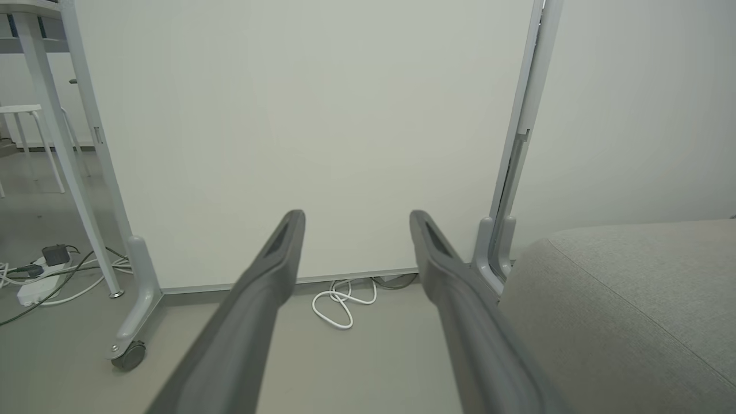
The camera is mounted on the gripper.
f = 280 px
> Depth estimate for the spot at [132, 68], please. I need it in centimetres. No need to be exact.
Close to 55 centimetres.
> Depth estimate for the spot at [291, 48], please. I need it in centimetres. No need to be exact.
Close to 59 centimetres.
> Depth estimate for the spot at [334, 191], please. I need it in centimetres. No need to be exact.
Close to 74 centimetres.
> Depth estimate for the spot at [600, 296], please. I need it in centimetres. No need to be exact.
Close to 42 centimetres.
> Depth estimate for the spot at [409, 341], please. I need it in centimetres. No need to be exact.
Close to 72 centimetres.
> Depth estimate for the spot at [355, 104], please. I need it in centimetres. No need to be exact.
Close to 66 centimetres.
